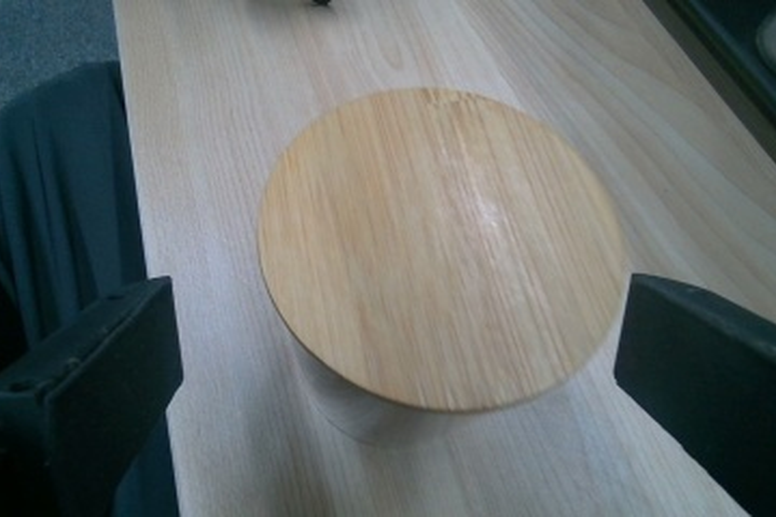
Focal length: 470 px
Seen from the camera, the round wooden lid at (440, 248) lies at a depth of 8 cm.
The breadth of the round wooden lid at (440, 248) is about 7 cm.
